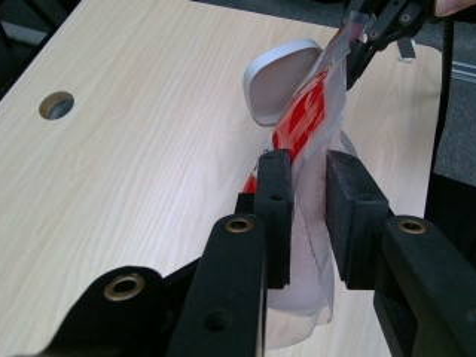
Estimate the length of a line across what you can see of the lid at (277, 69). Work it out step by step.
True span ≈ 7.0 cm
Edges: (250, 112), (296, 40)
Span in the image = √((296 − 250)² + (112 − 40)²) = 85 px
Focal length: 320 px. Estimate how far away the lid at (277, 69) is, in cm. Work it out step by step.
Distance = focal length × true span / span in the image = 320 × 7.0 / 85 = 26.4 cm
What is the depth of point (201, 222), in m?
0.380
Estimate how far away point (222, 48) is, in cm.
49.1
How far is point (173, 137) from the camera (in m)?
0.429
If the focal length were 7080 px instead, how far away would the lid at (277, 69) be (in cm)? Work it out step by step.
Distance = focal length × true span / span in the image = 7080 × 7.0 / 85 = 583.1 cm
